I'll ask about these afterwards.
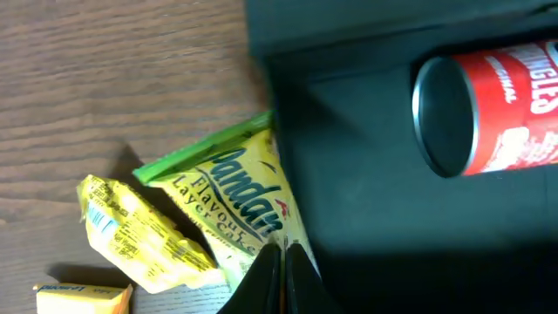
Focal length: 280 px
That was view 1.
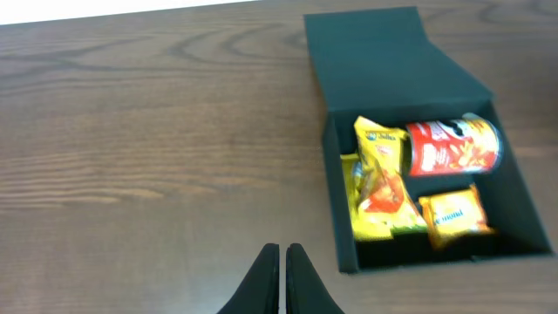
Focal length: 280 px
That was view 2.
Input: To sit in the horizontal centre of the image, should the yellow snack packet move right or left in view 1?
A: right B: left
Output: A
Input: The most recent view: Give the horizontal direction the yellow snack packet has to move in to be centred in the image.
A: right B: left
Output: B
